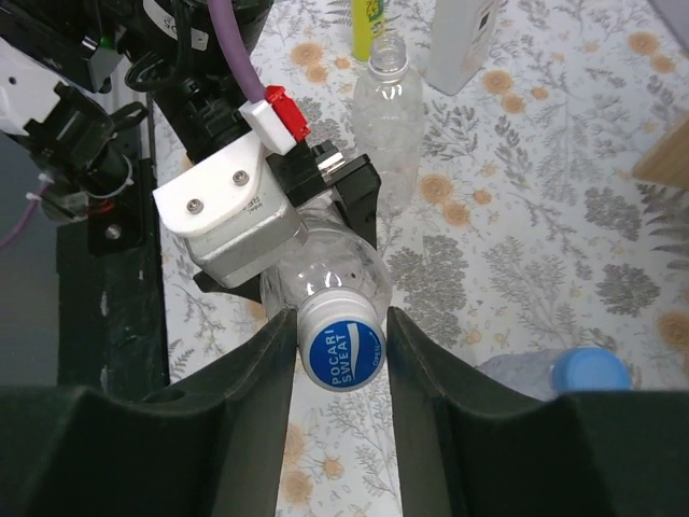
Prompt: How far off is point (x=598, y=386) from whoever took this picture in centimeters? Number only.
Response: 21

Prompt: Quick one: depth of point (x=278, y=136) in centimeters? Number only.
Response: 14

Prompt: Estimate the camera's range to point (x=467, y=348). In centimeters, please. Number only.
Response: 43

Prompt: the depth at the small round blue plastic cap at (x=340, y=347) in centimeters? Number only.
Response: 14

